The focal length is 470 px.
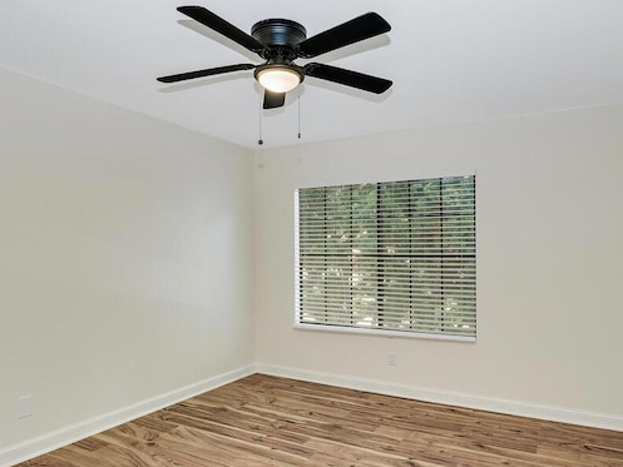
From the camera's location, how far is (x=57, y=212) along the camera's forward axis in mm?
3228

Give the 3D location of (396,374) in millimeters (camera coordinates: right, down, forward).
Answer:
(793, 1323, 4345)

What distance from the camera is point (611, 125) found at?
3.58m

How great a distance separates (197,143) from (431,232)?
230 cm

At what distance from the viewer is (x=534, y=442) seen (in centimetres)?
325

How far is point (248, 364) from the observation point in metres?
5.02

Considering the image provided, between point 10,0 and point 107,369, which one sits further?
point 107,369

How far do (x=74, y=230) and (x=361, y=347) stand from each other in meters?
2.72

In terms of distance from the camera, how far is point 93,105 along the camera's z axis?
3499 millimetres

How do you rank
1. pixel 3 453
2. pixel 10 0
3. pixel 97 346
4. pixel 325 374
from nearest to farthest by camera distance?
1. pixel 10 0
2. pixel 3 453
3. pixel 97 346
4. pixel 325 374

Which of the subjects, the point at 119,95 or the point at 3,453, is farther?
the point at 119,95

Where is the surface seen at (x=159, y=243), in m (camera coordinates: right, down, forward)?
(-1.29, 0.09, 4.01)

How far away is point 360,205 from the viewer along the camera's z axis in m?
4.65

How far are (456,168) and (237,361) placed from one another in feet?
9.43

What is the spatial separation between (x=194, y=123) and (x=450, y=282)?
2.64 m

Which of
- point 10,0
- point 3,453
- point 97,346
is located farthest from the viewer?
point 97,346

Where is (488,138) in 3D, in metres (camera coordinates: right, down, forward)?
(1.48, -0.79, 4.02)

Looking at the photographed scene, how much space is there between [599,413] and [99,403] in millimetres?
3769

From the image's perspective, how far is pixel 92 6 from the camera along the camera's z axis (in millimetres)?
2228

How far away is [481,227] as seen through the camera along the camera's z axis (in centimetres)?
402

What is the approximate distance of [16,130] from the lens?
3.03m

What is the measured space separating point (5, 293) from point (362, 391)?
3069mm
